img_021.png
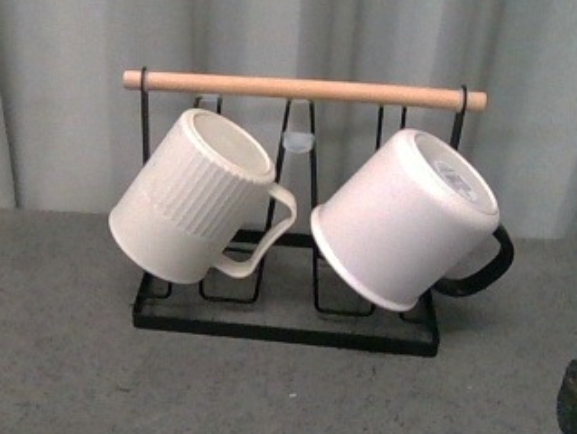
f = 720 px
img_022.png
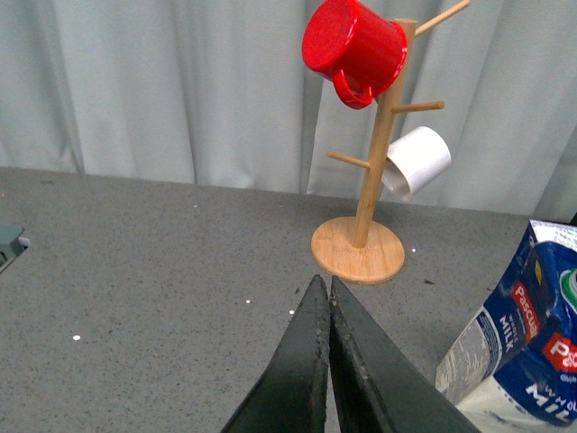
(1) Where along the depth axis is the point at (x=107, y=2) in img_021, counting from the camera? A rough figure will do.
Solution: Looks like 0.57 m.
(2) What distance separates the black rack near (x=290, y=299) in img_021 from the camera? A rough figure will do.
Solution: 0.58 m from the camera.
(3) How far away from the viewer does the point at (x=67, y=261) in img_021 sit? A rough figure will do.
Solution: Roughly 0.60 m from the viewpoint.
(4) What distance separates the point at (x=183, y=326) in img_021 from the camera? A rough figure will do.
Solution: The depth is 0.53 m.
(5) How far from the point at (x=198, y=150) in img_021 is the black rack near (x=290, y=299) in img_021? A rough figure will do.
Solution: My estimate is 0.18 m.
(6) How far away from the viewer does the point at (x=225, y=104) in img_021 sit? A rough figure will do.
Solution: Approximately 0.55 m.
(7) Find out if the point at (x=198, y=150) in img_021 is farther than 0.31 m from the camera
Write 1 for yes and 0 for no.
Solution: 1
